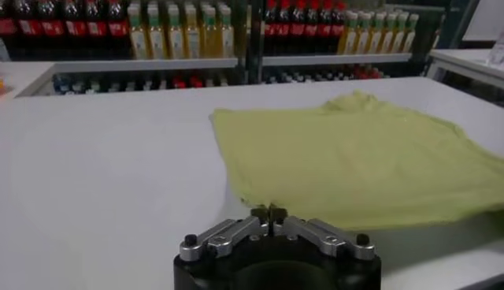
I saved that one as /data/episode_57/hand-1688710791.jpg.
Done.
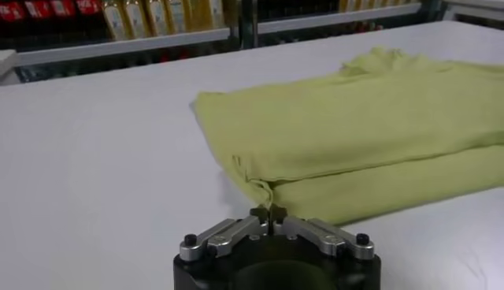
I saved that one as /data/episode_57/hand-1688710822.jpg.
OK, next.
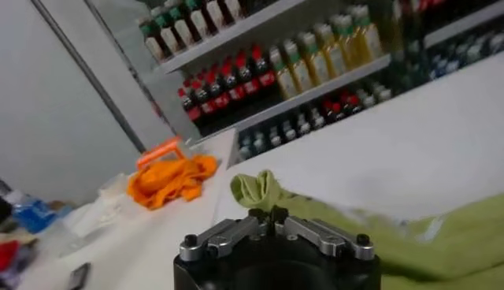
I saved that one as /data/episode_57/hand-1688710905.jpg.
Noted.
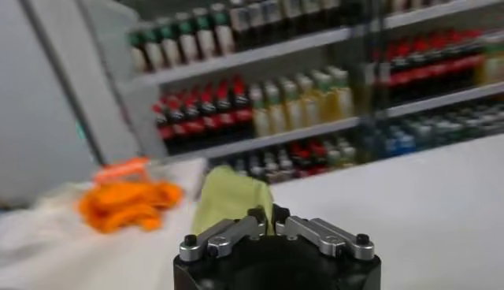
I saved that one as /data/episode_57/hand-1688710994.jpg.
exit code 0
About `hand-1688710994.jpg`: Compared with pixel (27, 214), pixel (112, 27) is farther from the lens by 12.5 inches.
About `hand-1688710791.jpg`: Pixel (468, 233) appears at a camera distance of 13.3 inches.
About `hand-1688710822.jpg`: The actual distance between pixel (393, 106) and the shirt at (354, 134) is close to 4.0 inches.
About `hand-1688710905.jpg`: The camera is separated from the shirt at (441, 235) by 11.0 inches.
